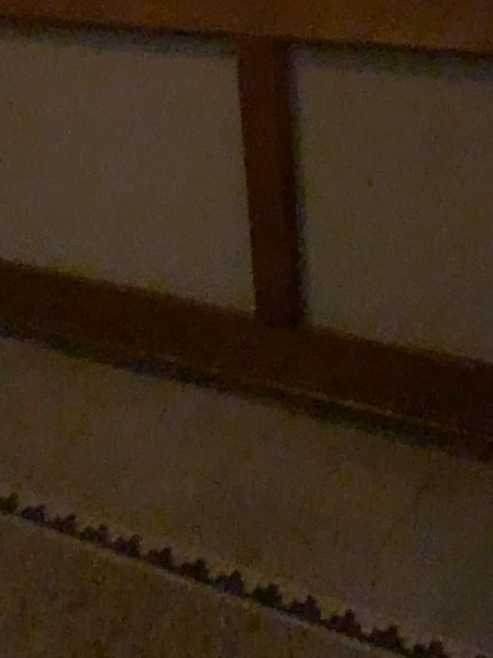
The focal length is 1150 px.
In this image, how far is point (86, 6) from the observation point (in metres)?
2.60

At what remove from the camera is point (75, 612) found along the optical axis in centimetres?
213

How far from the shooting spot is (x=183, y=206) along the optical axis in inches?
107

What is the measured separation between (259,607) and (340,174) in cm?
91

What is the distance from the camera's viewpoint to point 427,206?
235 centimetres

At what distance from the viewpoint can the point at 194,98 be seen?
8.44 ft

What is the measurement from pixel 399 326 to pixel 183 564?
0.70 metres

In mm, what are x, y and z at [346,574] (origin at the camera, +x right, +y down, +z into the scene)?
(185, 452, 2164)

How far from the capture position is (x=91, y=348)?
3012 mm

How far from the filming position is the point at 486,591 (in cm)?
209

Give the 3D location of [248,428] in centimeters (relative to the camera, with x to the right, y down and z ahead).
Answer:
(1, 23, 264)

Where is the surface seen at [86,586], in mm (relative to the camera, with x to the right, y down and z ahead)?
(-296, 474, 2198)

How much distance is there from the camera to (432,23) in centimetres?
215

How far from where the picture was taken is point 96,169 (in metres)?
2.82
